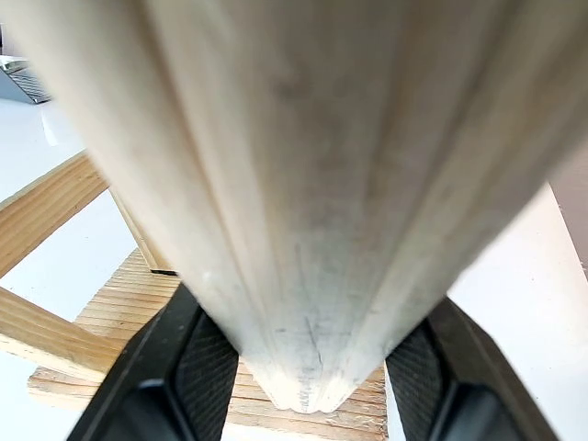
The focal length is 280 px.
1. In three-dimensional space, how far apart are the leg at pixel 303,183 and the seat board at pixel 125,310?
18.8 cm
2. How far away from the viewer does the seat board at pixel 125,310 sit?
18.0 cm
3. Please identify which of the spot at 473,47 and the spot at 299,337 is nearest the camera.
the spot at 473,47
